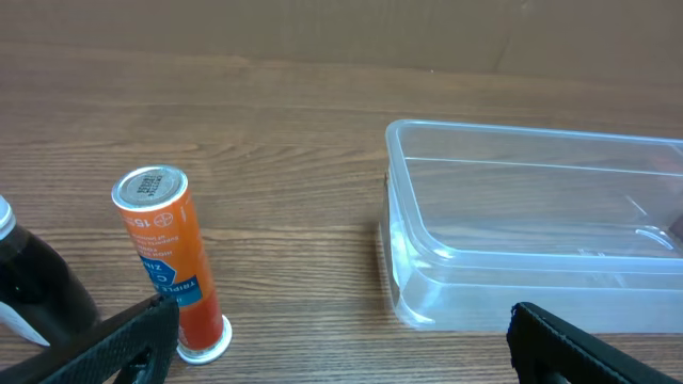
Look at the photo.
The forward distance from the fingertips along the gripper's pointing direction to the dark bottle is sixty-one millimetres.
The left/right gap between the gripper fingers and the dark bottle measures one hundred fifty-two millimetres left.
